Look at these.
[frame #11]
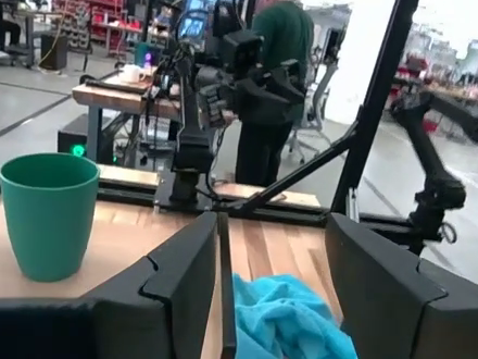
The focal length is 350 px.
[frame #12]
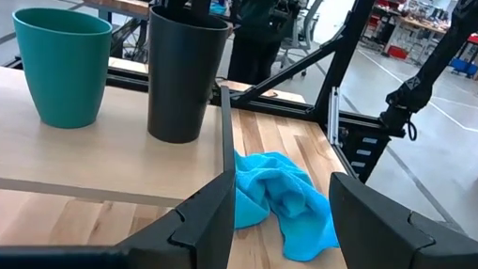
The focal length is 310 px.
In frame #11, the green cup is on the left.
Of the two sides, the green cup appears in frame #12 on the left.
